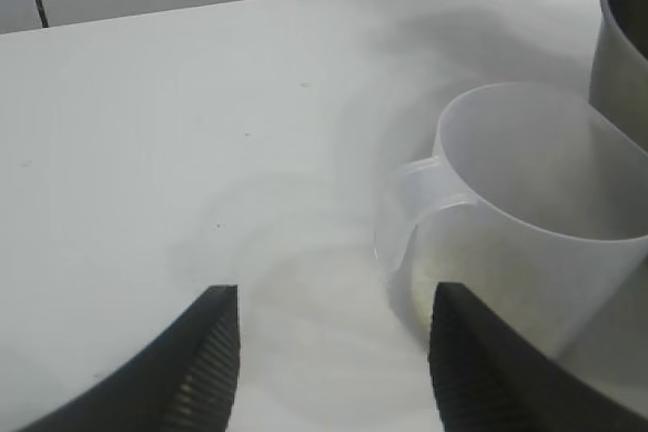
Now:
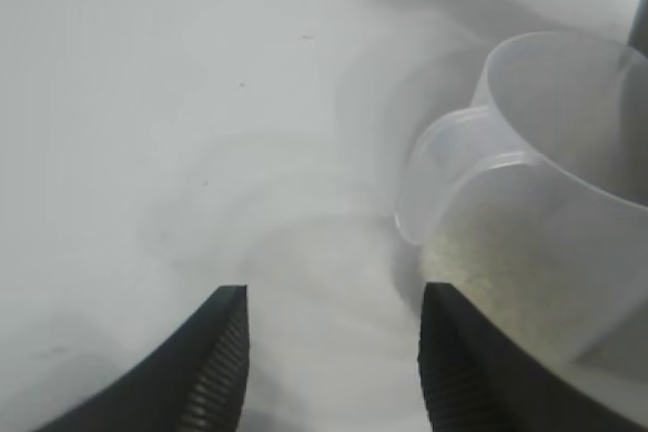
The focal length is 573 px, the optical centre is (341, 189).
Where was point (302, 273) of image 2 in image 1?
[306, 298]
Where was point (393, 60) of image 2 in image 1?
[387, 101]
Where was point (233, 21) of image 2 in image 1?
[242, 76]
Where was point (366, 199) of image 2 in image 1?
[363, 230]
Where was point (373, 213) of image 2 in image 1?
[369, 242]
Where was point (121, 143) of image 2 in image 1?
[148, 192]
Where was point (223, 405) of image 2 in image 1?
on the gripper
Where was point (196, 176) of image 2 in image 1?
[213, 217]
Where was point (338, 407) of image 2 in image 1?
[339, 412]
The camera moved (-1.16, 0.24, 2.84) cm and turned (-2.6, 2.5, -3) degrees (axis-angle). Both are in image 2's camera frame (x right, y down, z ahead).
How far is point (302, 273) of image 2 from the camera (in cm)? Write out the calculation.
In image 1: (306, 298)
Lens distortion: small
Without the rotation = (306, 298) rotated by (2.6, -2.5, 3) degrees = (276, 269)
Disparity in x = 276 - 302 = -26 px
Pixels from centre = 276 - 341 = -65 px
Depth = (focal length * move right - pixels from centre * move ahead) / disparity = (573 * (-1.16) - (-65) * 2.84) / (-26) = (-664.68 - (-184.6)) / (-26) = -480.08 / (-26) = 18.5 cm
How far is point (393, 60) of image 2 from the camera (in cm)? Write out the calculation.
In image 1: (387, 101)
Lens distortion: small
Without the rotation = (387, 101) rotated by (2.6, -2.5, 3) degrees = (367, 76)
Disparity in x = 367 - 393 = -26 px
Pixels from centre = 367 - 341 = 26 px
Depth = (focal length * move right - pixels from centre * move ahead) / disparity = (573 * (-1.16) - 26 * 2.84) / (-26) = (-664.68 - 73.84) / (-26) = -738.52 / (-26) = 28.4 cm
